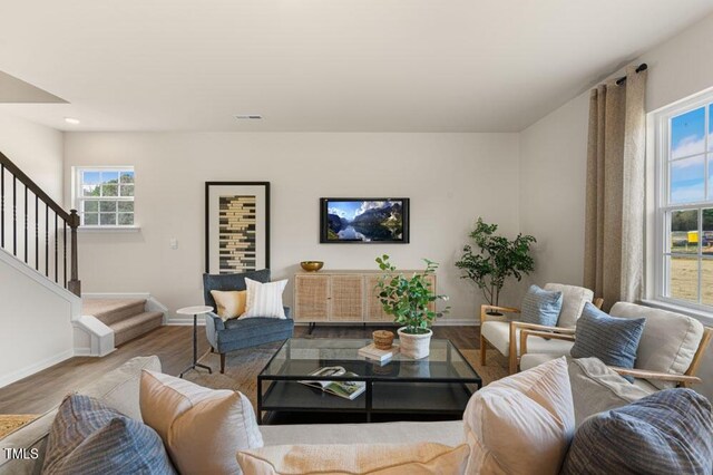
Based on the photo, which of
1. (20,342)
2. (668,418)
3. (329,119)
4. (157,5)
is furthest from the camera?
(329,119)

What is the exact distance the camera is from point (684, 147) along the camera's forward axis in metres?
2.57

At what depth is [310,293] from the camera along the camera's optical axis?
14.8ft

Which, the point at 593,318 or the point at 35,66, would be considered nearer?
the point at 593,318

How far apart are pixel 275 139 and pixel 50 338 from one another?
335 centimetres

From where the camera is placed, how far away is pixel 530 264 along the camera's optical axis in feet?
13.8

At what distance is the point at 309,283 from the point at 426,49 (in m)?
3.01

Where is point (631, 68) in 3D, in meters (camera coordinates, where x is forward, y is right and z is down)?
(2.76, 2.21, -1.36)

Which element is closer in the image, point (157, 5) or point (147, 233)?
point (157, 5)

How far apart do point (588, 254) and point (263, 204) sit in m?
3.88

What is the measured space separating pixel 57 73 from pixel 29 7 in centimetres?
107

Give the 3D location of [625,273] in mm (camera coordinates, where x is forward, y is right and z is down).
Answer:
(2725, 2136, 288)

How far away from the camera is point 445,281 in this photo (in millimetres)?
4852

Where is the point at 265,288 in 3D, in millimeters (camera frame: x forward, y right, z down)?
(3711, -982, 548)

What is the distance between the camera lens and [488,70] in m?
2.99

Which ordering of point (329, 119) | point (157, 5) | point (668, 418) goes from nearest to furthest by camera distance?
point (668, 418) < point (157, 5) < point (329, 119)

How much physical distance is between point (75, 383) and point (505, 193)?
5.27 m

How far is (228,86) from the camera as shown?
330 centimetres

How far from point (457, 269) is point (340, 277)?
1683 mm

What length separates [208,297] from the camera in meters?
3.67

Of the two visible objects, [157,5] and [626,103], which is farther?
[626,103]

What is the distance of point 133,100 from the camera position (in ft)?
12.1

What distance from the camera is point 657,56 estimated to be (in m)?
2.62
